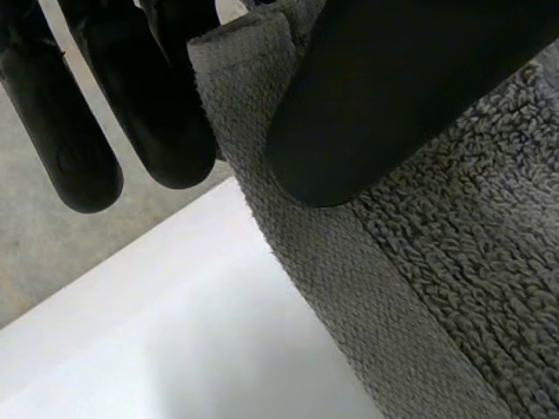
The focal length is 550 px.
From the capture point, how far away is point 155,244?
438 mm

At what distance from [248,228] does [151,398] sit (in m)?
0.144

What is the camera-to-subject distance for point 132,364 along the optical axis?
0.281 m

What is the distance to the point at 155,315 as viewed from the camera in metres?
0.317

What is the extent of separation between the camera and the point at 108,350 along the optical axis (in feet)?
1.015

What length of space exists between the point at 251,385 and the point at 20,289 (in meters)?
0.335

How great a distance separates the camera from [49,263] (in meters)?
0.471

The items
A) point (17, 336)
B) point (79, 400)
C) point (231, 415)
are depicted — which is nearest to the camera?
point (231, 415)

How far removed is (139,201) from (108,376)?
224mm

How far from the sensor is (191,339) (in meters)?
0.270

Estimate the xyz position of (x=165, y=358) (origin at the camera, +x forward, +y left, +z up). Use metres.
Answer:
(0.268, 0.057, -0.074)

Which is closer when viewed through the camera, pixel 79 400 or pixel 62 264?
pixel 79 400

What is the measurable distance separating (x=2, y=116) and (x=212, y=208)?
0.192 metres

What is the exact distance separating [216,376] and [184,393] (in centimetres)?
1.6

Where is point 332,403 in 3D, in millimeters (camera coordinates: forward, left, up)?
(185, -18, -65)

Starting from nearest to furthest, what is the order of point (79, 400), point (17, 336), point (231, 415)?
point (231, 415) < point (79, 400) < point (17, 336)

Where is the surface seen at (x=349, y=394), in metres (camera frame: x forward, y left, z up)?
(0.185, -0.023, -0.062)

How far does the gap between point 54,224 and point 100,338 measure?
0.568 ft

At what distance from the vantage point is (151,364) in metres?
0.270

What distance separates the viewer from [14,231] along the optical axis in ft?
1.501

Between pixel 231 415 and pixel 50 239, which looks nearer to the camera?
pixel 231 415

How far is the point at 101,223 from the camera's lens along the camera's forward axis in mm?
477
